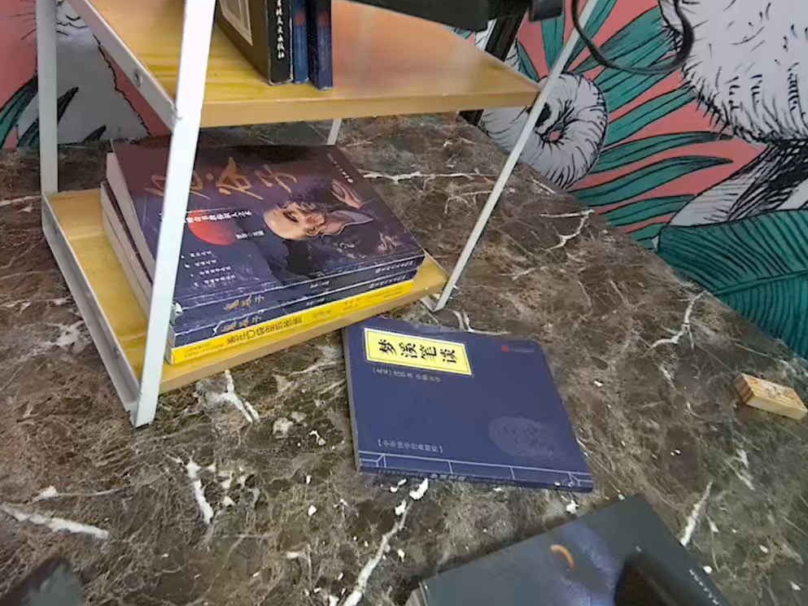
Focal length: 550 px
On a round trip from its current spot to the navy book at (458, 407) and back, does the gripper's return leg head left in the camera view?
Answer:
yes
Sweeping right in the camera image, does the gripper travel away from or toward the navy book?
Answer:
toward
